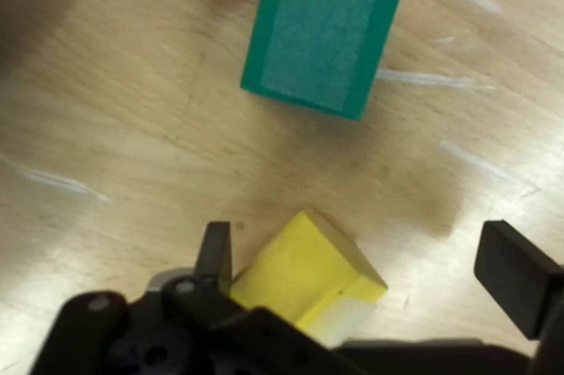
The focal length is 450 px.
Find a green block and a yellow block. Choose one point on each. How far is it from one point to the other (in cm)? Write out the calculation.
Green block: pixel (320, 37), depth: about 12.7 cm
Yellow block: pixel (312, 277), depth: about 14.0 cm
Difference across the image: about 6.9 cm
Depth difference = 14.0 - 12.7 = 1.3 cm
Total distance = sqrt(difference across the image^2 + depth difference^2) = sqrt(6.9^2 + 1.3^2) = 7.0 cm
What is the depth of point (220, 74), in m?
0.16
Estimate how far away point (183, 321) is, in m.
0.10
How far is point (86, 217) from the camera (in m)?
0.17
